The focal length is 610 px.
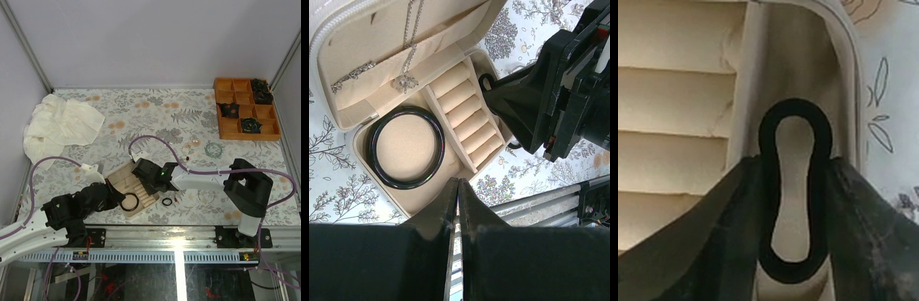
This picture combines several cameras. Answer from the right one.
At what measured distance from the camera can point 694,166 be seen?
14.8 cm

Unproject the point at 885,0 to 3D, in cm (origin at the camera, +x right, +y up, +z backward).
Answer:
(3.0, 3.9, -15.2)

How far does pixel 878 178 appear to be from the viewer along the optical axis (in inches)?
6.81

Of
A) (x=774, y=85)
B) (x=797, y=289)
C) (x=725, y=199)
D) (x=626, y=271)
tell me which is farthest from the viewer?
(x=797, y=289)

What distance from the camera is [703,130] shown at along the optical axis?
14.5 cm

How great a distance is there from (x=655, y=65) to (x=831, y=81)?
0.136 ft

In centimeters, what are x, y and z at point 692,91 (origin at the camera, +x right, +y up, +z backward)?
(-1.8, 1.4, -14.2)

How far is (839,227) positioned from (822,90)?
38 millimetres

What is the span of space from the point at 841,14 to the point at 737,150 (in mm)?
39

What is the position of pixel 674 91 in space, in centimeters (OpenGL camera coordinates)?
(-2.2, 1.4, -14.2)

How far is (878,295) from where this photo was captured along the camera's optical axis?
7.6 cm

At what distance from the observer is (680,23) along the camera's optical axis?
0.136 m

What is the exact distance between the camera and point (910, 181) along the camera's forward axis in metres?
0.173

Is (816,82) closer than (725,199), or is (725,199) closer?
(725,199)

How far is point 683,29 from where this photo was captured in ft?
0.447

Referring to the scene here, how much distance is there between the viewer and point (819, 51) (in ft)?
0.469

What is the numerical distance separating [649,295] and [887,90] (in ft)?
0.351

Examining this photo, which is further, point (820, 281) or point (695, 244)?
point (820, 281)

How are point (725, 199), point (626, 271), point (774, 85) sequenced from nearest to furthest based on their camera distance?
point (626, 271) < point (725, 199) < point (774, 85)

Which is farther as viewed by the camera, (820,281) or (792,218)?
(820,281)

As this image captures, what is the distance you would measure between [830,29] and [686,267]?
0.068 metres

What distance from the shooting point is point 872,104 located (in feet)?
0.537
